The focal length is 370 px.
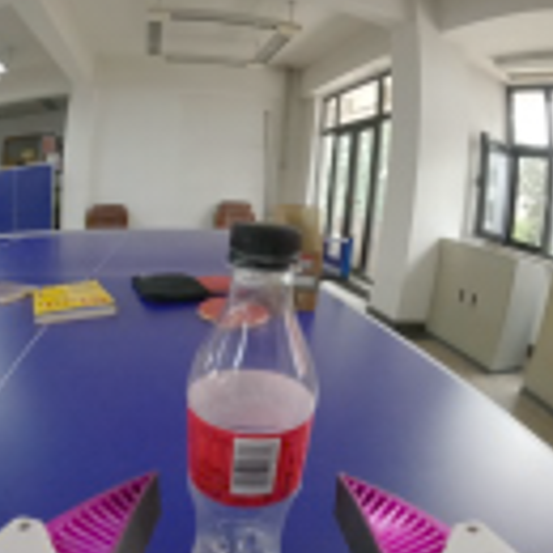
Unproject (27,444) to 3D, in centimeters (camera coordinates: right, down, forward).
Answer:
(-27.0, 17.2, 30.6)

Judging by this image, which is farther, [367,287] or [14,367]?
[367,287]

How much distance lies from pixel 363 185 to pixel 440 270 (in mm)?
2135

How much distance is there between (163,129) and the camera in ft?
19.409

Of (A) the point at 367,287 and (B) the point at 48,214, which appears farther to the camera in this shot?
(B) the point at 48,214

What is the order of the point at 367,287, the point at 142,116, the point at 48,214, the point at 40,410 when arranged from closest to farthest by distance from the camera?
the point at 40,410, the point at 367,287, the point at 48,214, the point at 142,116

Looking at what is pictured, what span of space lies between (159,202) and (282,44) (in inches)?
134.08

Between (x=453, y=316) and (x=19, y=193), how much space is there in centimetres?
641.9

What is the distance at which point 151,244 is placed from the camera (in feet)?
6.077

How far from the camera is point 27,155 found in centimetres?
693.6

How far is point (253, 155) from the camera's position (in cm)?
649.9

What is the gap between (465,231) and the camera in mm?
3496

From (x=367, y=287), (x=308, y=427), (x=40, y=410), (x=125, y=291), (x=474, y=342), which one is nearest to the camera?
(x=308, y=427)

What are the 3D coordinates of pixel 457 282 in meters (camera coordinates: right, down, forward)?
(1.591, 0.000, 3.008)

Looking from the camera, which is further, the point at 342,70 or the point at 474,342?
the point at 342,70

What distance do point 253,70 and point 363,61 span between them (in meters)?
2.637

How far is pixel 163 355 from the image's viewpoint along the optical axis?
58.2 centimetres

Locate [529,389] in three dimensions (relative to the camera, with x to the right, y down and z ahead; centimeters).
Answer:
(190.8, 72.9, 218.9)

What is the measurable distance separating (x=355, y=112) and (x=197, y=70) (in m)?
2.858

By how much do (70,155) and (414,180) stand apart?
513.1 centimetres

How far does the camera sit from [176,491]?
288 millimetres

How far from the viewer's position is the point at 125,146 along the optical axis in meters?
5.789

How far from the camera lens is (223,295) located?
978 millimetres
